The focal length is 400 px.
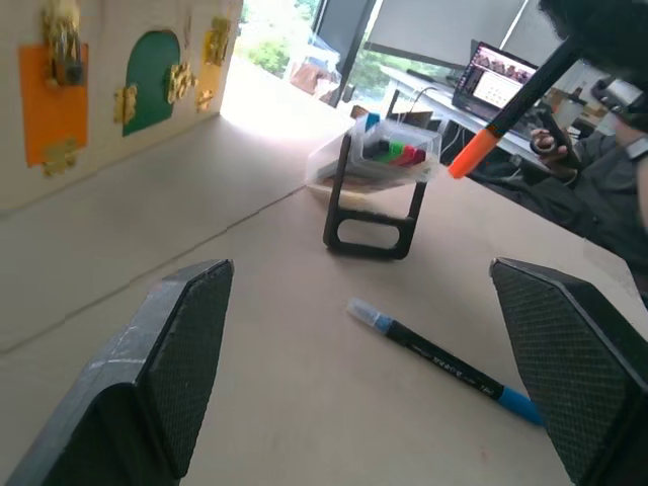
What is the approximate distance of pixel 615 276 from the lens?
483 millimetres

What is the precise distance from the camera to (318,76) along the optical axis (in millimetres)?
1290

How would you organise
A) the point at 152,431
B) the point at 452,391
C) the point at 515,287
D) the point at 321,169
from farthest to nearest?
the point at 321,169, the point at 452,391, the point at 515,287, the point at 152,431

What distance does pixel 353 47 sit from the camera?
1.211 m

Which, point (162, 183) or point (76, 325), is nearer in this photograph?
point (76, 325)

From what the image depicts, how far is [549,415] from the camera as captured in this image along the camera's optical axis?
0.251ft

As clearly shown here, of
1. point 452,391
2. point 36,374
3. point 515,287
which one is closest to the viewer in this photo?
point 515,287

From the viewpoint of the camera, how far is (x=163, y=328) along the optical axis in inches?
2.56

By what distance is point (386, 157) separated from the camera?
26.8 centimetres

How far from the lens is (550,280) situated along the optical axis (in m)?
0.078

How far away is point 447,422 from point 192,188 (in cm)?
24.2

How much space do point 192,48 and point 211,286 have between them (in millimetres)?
313

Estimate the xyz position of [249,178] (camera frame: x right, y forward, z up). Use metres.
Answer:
(-0.067, 0.359, 0.061)

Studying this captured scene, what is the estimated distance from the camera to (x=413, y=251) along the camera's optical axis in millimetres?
358

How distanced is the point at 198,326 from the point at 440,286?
11.06 inches

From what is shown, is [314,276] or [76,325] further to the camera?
[314,276]

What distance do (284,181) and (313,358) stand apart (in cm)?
20.0

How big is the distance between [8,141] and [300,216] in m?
0.200

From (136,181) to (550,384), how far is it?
29.2 centimetres

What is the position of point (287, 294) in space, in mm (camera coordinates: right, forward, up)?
(-24, 257, -31)

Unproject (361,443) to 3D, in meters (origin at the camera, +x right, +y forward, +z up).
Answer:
(0.018, 0.188, -0.093)

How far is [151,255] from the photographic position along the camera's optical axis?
9.48 inches
